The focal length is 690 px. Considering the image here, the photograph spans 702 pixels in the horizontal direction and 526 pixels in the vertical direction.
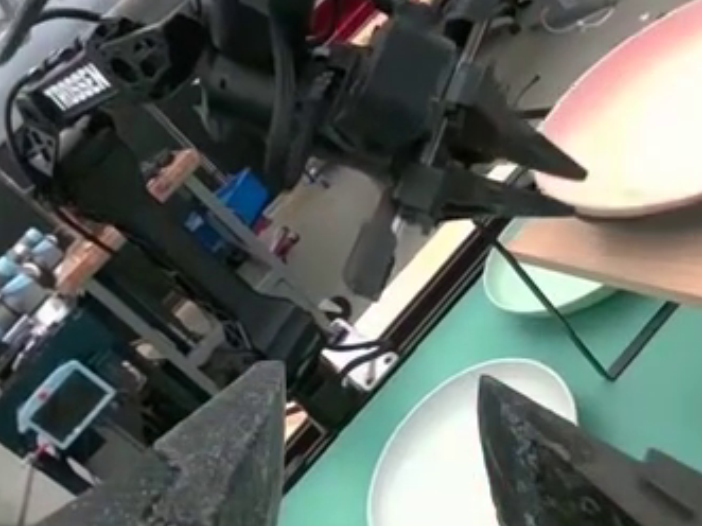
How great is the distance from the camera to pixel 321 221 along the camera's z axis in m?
4.09

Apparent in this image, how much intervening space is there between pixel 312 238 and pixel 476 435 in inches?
134.68

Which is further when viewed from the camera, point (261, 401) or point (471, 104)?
point (471, 104)

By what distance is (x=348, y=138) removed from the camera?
357mm

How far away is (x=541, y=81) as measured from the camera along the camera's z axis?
3463mm

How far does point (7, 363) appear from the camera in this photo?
263.8 cm

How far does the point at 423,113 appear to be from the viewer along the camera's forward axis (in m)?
0.32

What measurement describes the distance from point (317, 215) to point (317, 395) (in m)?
3.49

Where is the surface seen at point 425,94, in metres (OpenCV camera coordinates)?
(0.033, -0.077, 0.319)

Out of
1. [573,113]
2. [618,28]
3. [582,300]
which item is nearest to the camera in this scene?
[573,113]

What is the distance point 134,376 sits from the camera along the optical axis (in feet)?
10.27

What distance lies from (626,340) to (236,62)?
38.0cm

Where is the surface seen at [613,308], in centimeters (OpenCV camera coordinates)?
(22.1, 3.9, 59.3)

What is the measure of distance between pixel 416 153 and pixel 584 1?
386.9 cm

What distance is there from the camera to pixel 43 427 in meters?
2.57

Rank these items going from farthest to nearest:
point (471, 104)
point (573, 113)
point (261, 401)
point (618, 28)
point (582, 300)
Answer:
point (618, 28)
point (582, 300)
point (573, 113)
point (471, 104)
point (261, 401)

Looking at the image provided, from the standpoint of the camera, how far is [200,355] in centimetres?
295.6

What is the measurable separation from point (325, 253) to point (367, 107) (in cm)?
338.3

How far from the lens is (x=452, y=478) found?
0.57 m

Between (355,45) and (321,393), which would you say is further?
(321,393)

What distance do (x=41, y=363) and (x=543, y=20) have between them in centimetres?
324.4

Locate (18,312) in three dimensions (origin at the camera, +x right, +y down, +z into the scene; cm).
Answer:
(-133.0, 19.9, 265.0)

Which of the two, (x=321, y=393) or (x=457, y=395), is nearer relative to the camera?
(x=457, y=395)
